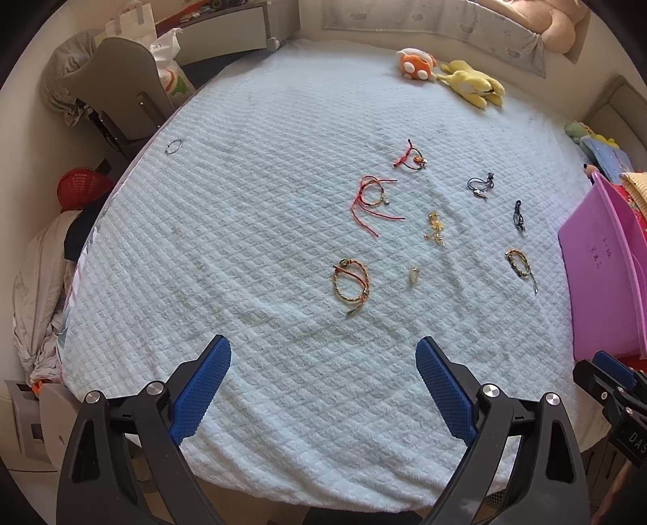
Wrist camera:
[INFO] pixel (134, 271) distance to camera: 331 mm
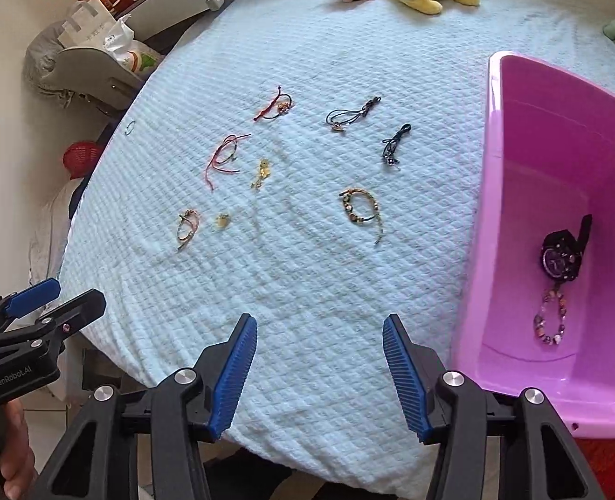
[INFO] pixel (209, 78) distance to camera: 637 mm
